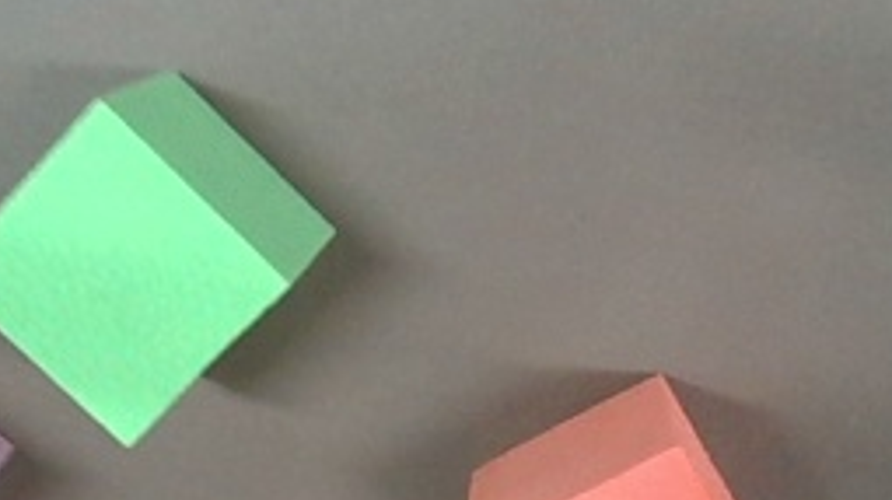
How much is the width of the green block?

7.7 cm

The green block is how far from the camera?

31.8 cm

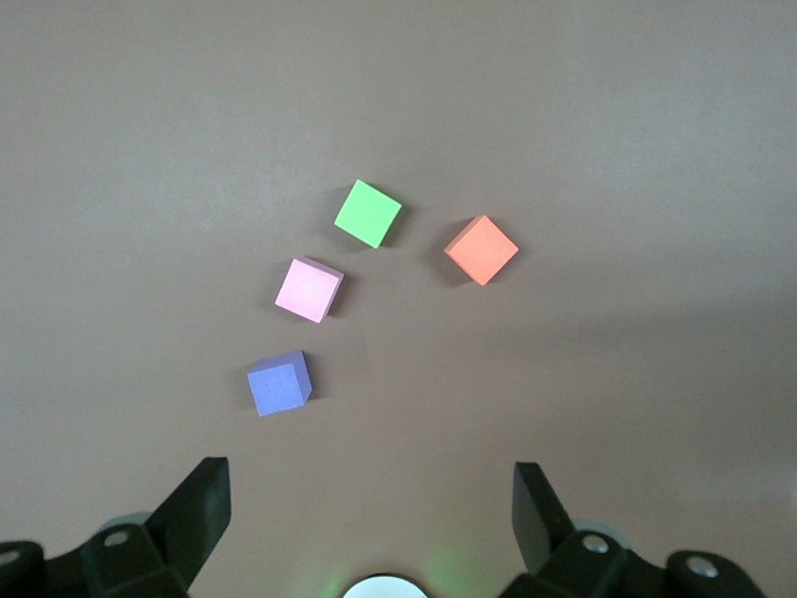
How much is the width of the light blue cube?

7.3 cm

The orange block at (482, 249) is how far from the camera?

58.3 cm

